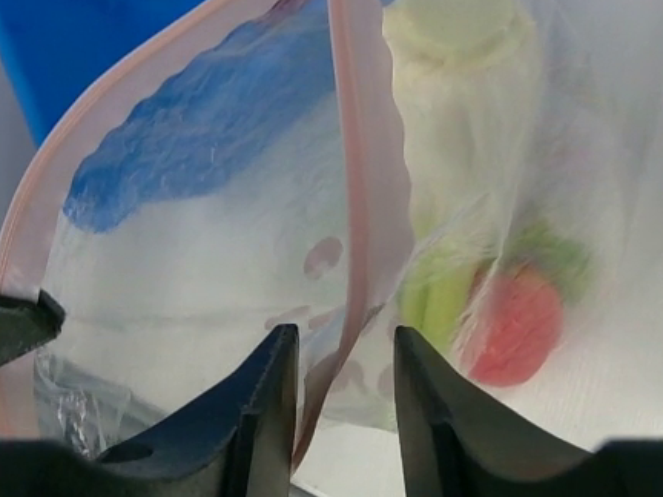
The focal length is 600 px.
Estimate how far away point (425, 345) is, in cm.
12.8
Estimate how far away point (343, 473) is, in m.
0.48
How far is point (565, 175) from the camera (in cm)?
39.0
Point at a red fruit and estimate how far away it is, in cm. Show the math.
Location: (521, 316)
Edge pixels: (496, 385), (538, 275)
Apparent size = √((538 − 496)² + (385 − 275)²) = 118 px
Real size ≈ 7.5 cm
Depth = focal length × real size ÷ apparent size = 600 × 7.5 ÷ 118 = 38.1 cm
